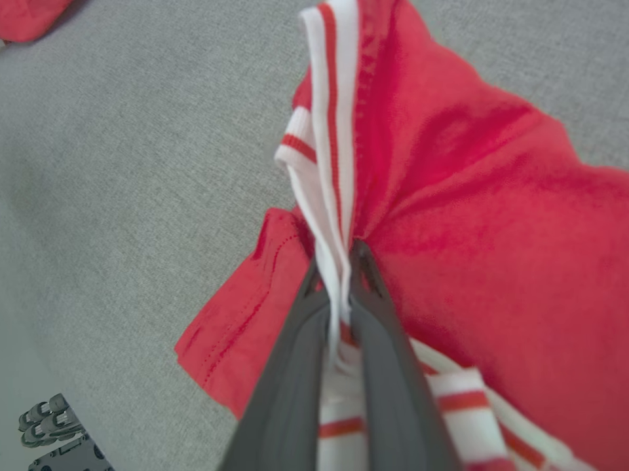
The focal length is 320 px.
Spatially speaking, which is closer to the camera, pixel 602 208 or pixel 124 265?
pixel 602 208

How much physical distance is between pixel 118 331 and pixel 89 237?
0.062 meters

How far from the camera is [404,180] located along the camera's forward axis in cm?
11.9

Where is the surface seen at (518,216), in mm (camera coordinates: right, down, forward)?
(75, -7, 111)

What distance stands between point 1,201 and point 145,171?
0.461 feet

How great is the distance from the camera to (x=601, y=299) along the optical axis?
0.097 metres

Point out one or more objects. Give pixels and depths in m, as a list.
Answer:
- red cloth [517, 248]: 0.110 m

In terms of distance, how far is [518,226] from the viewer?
111 millimetres

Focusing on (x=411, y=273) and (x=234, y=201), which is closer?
(x=411, y=273)

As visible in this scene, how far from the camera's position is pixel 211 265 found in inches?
6.36

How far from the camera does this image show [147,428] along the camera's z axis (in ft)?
0.539

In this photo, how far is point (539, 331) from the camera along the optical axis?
10.5cm

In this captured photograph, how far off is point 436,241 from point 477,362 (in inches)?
1.81

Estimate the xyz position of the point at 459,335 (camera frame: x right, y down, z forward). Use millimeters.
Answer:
(54, 38, 115)

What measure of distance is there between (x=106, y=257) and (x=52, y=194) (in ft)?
0.238

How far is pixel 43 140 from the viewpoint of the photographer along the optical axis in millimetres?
236

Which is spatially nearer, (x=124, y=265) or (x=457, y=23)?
(x=457, y=23)

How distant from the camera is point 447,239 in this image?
4.73 inches
